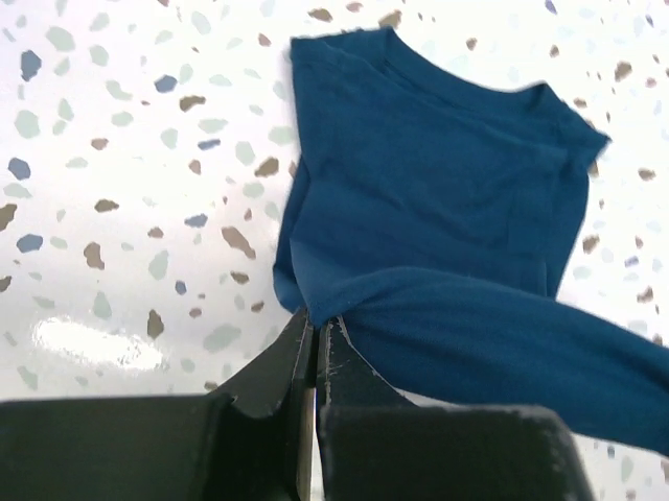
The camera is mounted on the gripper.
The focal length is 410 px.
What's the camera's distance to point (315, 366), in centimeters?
9.8 centimeters

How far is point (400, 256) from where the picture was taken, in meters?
0.314 meters

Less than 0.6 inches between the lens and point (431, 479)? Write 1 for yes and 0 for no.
0

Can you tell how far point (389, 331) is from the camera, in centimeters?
17.1 centimeters

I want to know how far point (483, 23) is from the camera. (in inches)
13.9 inches

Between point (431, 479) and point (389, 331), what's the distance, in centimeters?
14.3 centimeters

